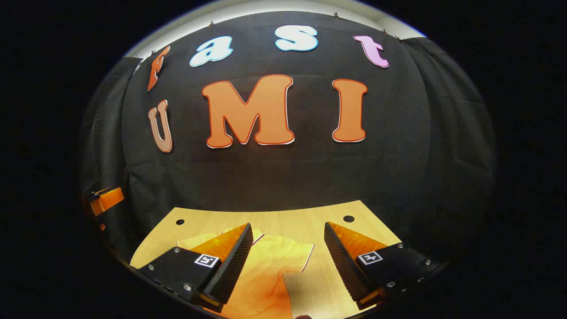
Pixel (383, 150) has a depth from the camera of 53.9cm.
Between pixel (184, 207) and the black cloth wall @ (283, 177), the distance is 60.7cm.
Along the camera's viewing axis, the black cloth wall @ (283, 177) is 58.0cm out.
